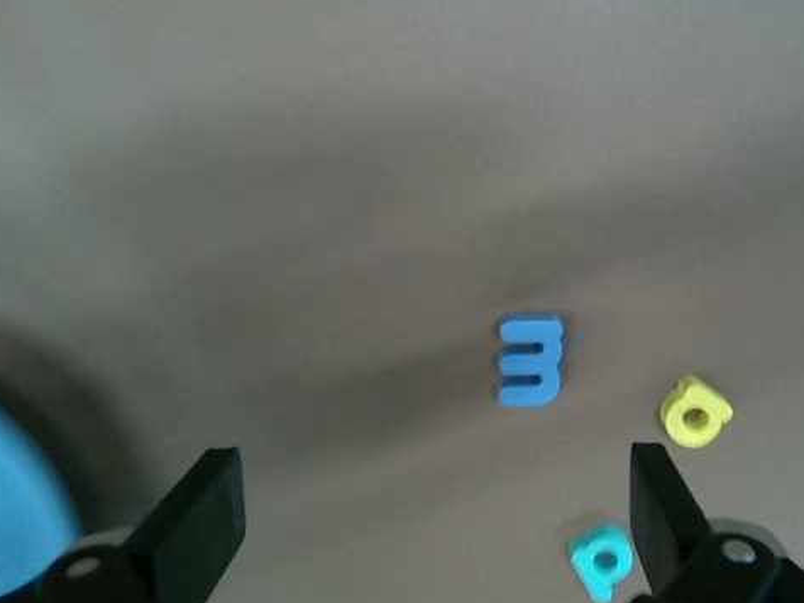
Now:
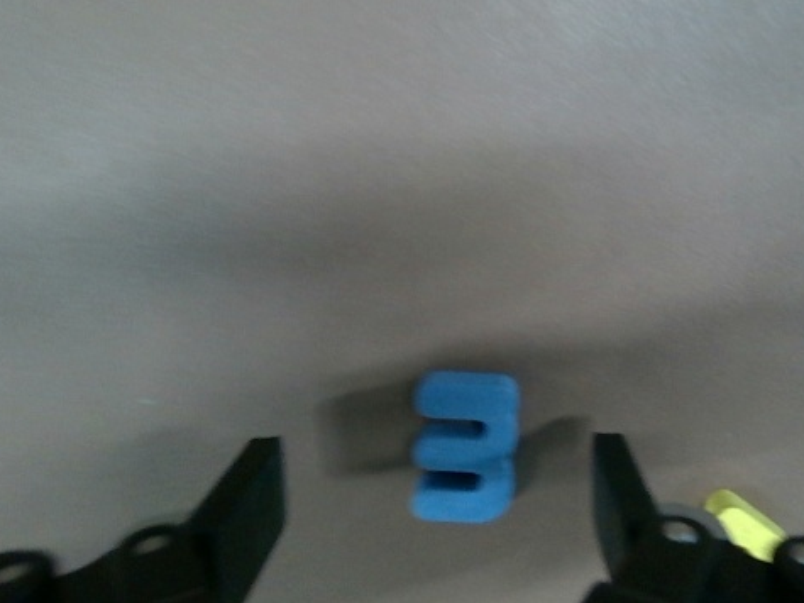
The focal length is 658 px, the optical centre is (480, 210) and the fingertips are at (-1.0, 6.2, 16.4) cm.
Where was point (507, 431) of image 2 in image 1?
[557, 349]
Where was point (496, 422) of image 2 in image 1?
[550, 344]
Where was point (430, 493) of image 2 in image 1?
[511, 389]
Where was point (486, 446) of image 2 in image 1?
[544, 358]
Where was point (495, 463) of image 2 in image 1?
[550, 368]
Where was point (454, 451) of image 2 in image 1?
[524, 363]
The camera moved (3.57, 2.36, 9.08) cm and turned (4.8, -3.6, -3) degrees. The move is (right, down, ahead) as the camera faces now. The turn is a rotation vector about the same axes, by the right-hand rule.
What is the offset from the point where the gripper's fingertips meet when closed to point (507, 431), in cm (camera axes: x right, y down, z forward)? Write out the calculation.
Same point in image 1: (557, 349)
Lens distortion: small
Corrected for the turn = (557, 349) rotated by (-4.8, 3.6, 3) degrees = (592, 414)
Shift in x = 592 - 507 = 85 px
Pixels from centre = 592 - 480 = 112 px
Depth = (focal length × move right - pixels from centre × move ahead) / shift = (658 × 3.57 - 112 × 9.08) / 85 = (2349.06 - 1016.96) / 85 = 1332.1 / 85 = 15.7 cm
Right of the camera = (x - centre x) × depth / focal length = (507 - 480) × 15.7 / 658 = 0.6 cm
Down from the camera = (y - centre y) × depth / focal length = (431 - 210) × 15.7 / 658 = 5.3 cm
From the fingertips = (right, down, depth) - fingertips = (0.6, 5.3, 15.7) - (-1.0, 6.2, 16.4) = (1.6, -0.9, -0.7) cm
Between the fingers? yes
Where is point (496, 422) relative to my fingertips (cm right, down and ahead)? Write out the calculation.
Same point in image 1: (550, 344)
Lens distortion: small
Corrected for the turn = (550, 344) rotated by (-4.8, 3.6, 3) degrees = (585, 409)
Shift in x = 585 - 496 = 89 px
Pixels from centre = 585 - 480 = 105 px
Depth = (focal length × move right - pixels from centre × move ahead) / shift = (658 × 3.57 - 105 × 9.08) / 89 = (2349.06 - 953.4) / 89 = 1395.66 / 89 = 15.7 cm
Right of the camera = (x - centre x) × depth / focal length = (496 - 480) × 15.7 / 658 = 0.4 cm
Down from the camera = (y - centre y) × depth / focal length = (422 - 210) × 15.7 / 658 = 5.1 cm
From the fingertips = (right, down, depth) - fingertips = (0.4, 5.1, 15.7) - (-1.0, 6.2, 16.4) = (1.4, -1.1, -0.7) cm
Between the fingers? maybe
